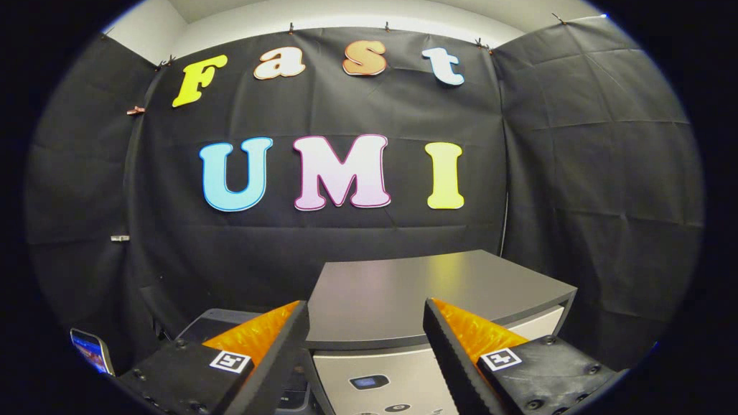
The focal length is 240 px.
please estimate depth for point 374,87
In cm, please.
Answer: ~90.2 centimetres
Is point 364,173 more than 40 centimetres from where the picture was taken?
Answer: yep
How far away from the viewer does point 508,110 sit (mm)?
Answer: ~896 millimetres
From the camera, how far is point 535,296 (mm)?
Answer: ~270 millimetres
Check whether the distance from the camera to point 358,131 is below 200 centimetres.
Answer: yep
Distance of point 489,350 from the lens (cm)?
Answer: ~7.4 centimetres
